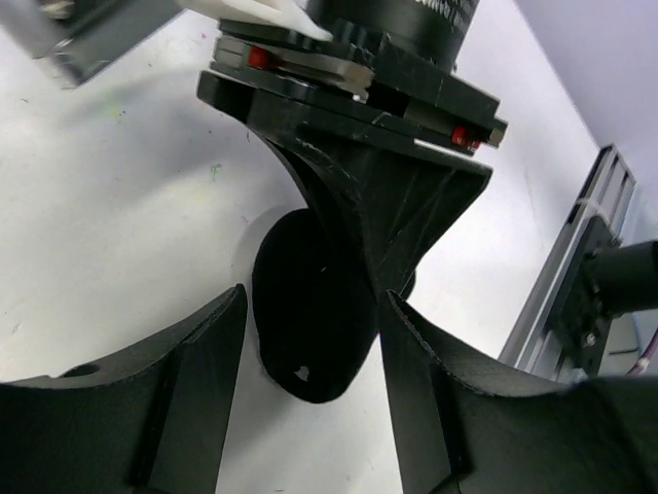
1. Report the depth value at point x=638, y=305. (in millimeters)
360 millimeters
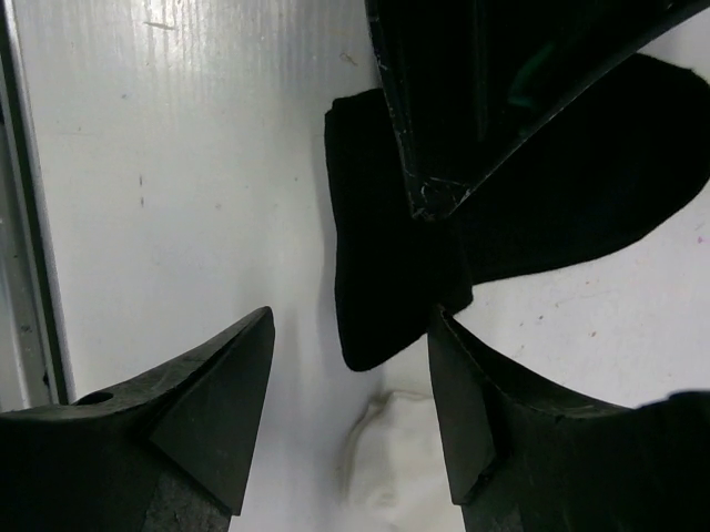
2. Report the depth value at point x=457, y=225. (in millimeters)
170 millimeters
